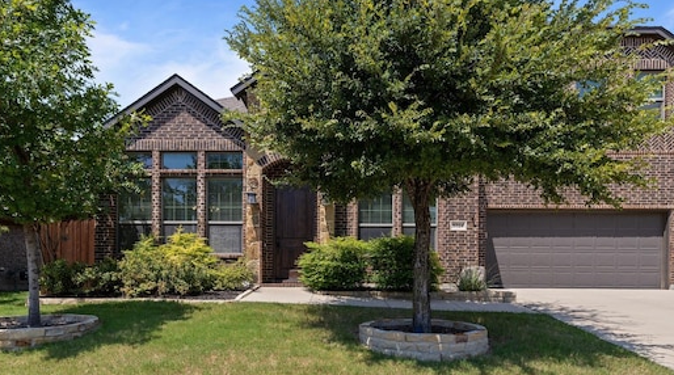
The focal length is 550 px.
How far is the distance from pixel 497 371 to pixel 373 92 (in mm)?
3654

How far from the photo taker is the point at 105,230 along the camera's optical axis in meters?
13.7

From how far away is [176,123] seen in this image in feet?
45.9

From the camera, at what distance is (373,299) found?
11.8m

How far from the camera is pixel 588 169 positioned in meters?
6.37

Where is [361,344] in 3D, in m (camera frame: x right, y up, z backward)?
(0.34, -2.21, -7.79)

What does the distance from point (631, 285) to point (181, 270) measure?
38.6 ft

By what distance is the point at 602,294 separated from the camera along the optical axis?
13.8m

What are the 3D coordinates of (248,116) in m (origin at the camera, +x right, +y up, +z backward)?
(-1.25, 1.01, -7.81)

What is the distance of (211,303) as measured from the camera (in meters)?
10.4

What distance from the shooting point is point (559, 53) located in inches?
261

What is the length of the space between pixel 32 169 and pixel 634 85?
8194 millimetres

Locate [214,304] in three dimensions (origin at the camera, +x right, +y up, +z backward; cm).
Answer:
(-229, -219, -1026)

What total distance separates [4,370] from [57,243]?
7.51 m

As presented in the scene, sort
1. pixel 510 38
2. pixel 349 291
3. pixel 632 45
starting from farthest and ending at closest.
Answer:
1. pixel 632 45
2. pixel 349 291
3. pixel 510 38

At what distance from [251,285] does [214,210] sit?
220 centimetres

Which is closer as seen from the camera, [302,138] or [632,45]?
[302,138]

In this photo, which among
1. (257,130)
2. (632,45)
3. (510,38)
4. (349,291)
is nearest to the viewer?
(510,38)

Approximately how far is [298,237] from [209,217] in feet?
7.64

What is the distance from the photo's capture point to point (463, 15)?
6.55m

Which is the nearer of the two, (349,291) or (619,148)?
(619,148)

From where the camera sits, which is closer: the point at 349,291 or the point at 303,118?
the point at 303,118

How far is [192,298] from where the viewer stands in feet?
36.6
